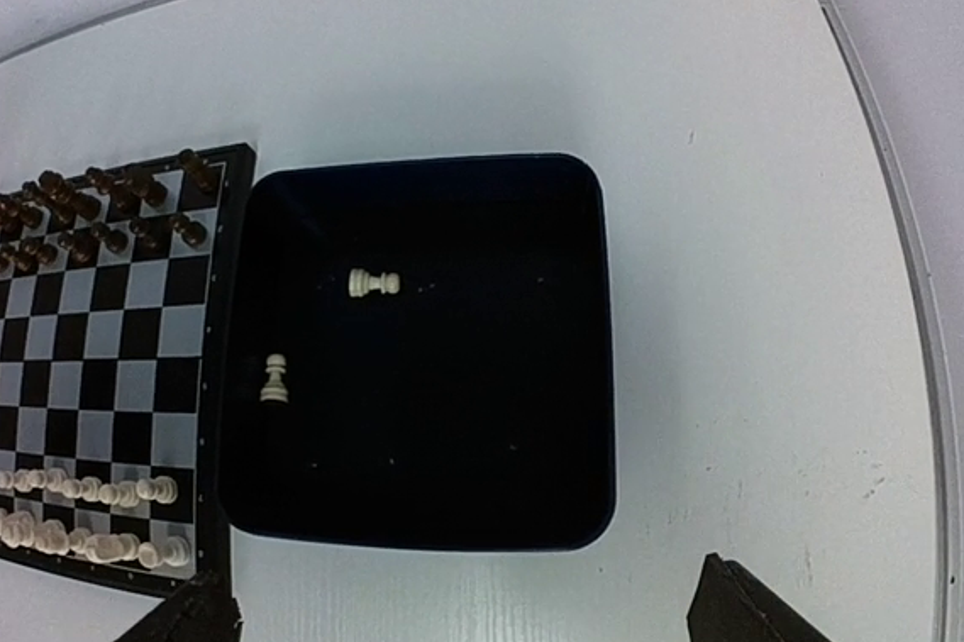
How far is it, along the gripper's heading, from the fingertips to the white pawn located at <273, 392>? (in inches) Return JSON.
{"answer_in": 7.5}

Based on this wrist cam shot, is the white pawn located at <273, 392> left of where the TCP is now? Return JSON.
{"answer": true}

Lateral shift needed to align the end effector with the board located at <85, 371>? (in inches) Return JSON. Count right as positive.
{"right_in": -9.5}

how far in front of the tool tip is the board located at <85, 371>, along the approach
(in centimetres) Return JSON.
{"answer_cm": 21.0}

